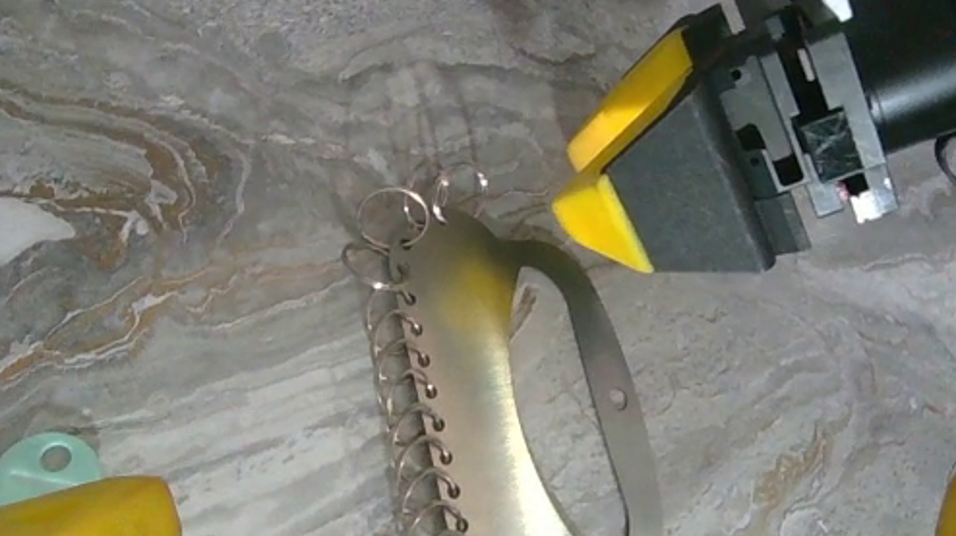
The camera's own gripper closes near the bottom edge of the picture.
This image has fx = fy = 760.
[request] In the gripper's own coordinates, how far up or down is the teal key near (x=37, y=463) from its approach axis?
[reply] 5.3 cm down
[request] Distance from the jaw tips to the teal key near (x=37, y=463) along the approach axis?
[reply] Roughly 6.7 cm
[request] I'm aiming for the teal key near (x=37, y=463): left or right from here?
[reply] Left
